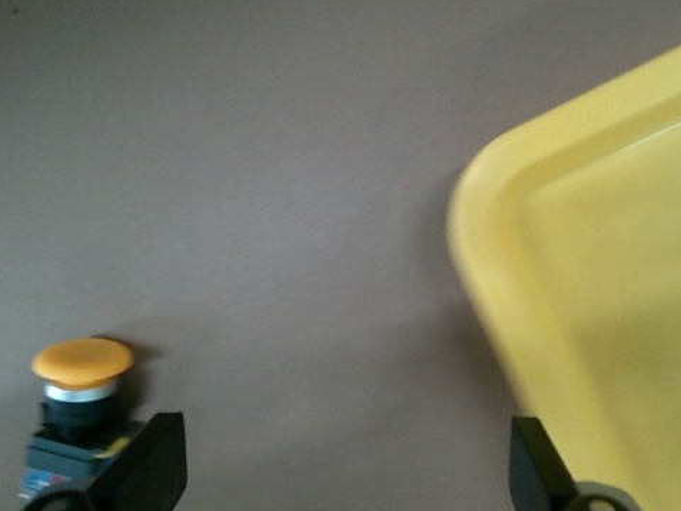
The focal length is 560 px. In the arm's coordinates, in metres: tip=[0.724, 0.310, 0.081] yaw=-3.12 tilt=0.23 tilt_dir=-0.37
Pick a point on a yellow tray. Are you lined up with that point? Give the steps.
Yellow tray: at (648, 235)
Going straight down, the gripper lands at: (402, 356)
Offset right in the image ≈ 0.102 m
Offset up in the image ≈ 0.053 m
Image right, in the arm's axes = (cos(yaw), sin(yaw)) = (cos(-3.12), sin(-3.12)) = (-1.000, -0.022)
Image up, in the arm's axes = (-sin(yaw), cos(yaw)) = (0.022, -1.000)
Move = offset right · image right + offset up · image up = 0.102 · (-1.000, -0.022) + 0.053 · (0.022, -1.000) = (-0.101, -0.055) m
New position = tip + move = (0.724, 0.310) + (-0.101, -0.055) = (0.623, 0.255) m
Distance to move = √((-0.101)² + (-0.055)²) = 0.115 m
Lined up (within 0.02 m)? 0.115 ≥ 0.02, so no
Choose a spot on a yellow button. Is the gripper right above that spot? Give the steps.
Yellow button: at (89, 361)
Going straight down, the gripper lands at: (402, 356)
Offset right in the image ≈ -0.137 m
Offset up in the image ≈ -0.001 m
Image right, in the arm's axes = (cos(yaw), sin(yaw)) = (cos(-3.12), sin(-3.12)) = (-1.000, -0.022)
Image up, in the arm's axes = (-sin(yaw), cos(yaw)) = (0.022, -1.000)
Move = offset right · image right + offset up · image up = -0.137 · (-1.000, -0.022) + (-0.001) · (0.022, -1.000) = (0.137, 0.004) m
New position = tip + move = (0.724, 0.310) + (0.137, 0.004) = (0.861, 0.314) m
Distance to move = √(0.137² + 0.004²) = 0.137 m
Lined up (within 0.02 m)? 0.137 ≥ 0.02, so no
